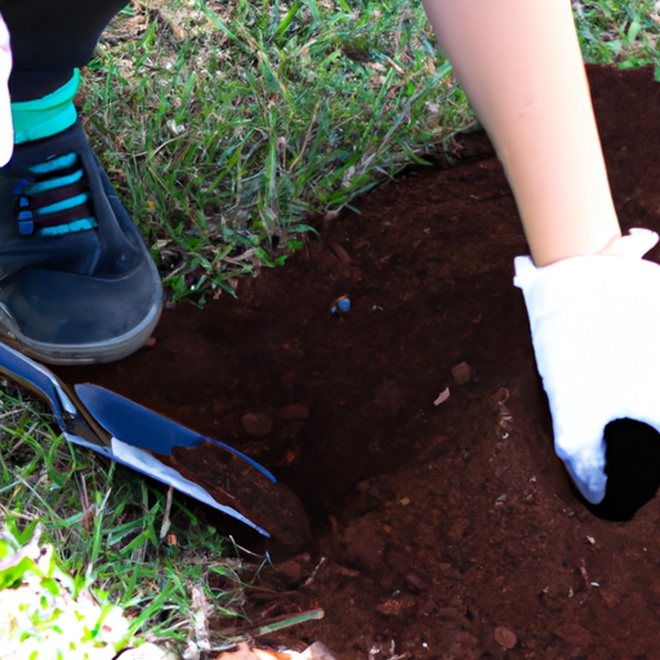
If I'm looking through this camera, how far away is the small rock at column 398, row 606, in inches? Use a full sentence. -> The camera is separated from the small rock at column 398, row 606 by 21.9 in.
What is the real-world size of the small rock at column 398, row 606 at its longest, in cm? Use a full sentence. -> The true length of the small rock at column 398, row 606, not its pixel size, is 2.3 cm.
